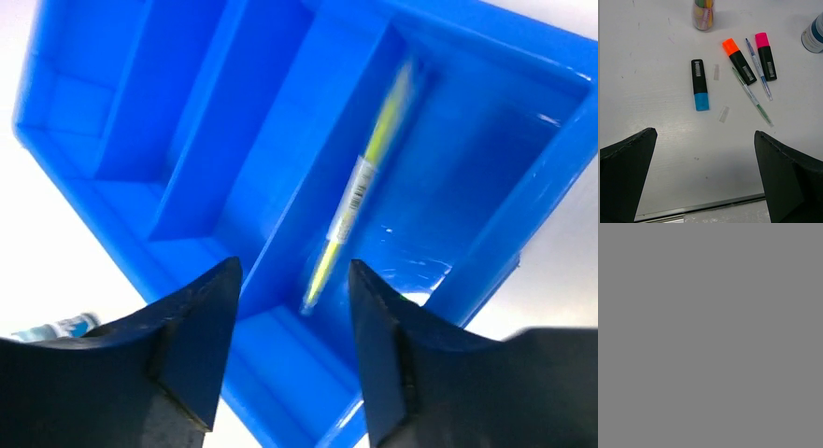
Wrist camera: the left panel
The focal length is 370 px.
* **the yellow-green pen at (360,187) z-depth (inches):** 8
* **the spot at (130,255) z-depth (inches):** 9
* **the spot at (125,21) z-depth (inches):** 12
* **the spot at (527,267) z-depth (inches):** 7
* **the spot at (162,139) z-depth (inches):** 12
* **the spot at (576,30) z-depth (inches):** 7
